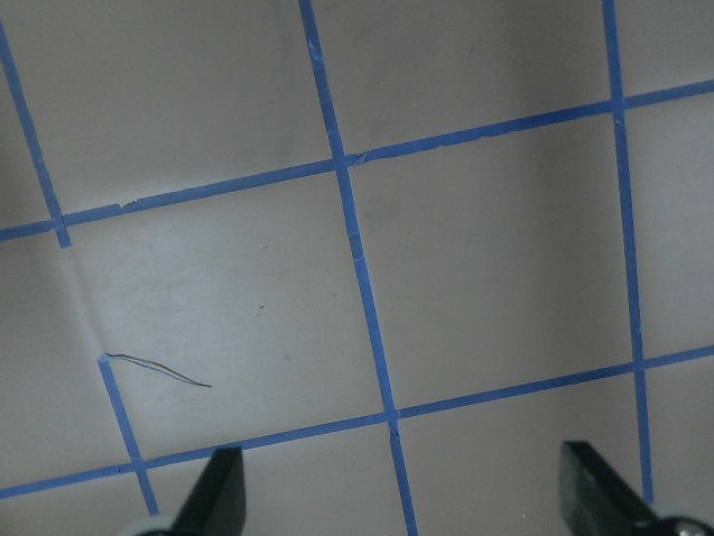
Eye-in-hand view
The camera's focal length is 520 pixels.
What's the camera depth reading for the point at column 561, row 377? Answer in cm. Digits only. 49.0
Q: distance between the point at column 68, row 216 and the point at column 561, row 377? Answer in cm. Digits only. 46.5
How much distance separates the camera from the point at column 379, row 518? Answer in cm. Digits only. 52.2
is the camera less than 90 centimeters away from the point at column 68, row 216 yes
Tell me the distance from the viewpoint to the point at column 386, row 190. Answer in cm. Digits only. 44.5
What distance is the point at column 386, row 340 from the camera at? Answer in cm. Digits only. 47.7
